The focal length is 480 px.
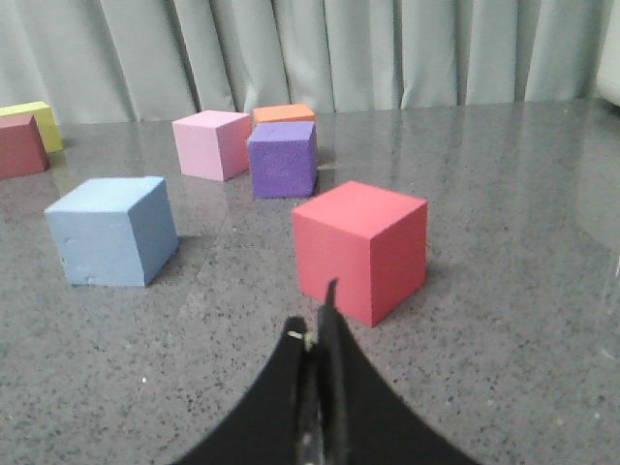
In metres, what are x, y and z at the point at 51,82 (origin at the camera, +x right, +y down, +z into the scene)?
(-0.411, -0.223, 0.776)

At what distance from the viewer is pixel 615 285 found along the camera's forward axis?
306 mm

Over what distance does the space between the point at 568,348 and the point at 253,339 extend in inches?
6.86

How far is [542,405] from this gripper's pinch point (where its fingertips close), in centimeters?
16.4

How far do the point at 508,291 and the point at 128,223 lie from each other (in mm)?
253

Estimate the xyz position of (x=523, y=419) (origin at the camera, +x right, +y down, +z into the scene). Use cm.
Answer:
(9.9, 9.1, 22.1)

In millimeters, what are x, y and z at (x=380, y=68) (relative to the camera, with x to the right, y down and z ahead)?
(112, -233, 729)

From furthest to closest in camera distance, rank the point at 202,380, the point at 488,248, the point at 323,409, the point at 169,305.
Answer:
the point at 488,248 → the point at 169,305 → the point at 202,380 → the point at 323,409

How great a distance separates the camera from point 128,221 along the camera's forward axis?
0.322 meters

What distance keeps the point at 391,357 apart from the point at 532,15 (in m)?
0.623

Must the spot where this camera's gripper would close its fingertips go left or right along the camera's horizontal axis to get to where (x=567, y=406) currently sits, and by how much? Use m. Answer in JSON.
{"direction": "right", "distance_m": 0.119}

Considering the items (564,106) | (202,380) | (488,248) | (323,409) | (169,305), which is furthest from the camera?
(564,106)

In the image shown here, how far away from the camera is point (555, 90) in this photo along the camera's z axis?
0.721 m

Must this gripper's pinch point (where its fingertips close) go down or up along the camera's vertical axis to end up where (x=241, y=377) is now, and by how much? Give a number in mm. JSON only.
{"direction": "down", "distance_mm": 52}

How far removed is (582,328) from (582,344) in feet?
0.046

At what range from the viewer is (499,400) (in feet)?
0.759

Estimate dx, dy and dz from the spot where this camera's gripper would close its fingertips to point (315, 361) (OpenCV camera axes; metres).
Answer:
(-0.001, -0.003, -0.019)

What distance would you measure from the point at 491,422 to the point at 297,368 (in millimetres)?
171

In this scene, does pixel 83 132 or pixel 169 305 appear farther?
pixel 83 132

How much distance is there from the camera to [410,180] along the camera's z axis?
0.487 metres

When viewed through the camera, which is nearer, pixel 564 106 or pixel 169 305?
pixel 169 305

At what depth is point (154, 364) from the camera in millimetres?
271

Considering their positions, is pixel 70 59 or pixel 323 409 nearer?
pixel 323 409

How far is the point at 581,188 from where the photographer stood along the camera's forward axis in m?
0.441

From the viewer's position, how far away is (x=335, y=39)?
709mm

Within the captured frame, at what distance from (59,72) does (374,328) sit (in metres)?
0.715

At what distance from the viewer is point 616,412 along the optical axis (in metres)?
0.221
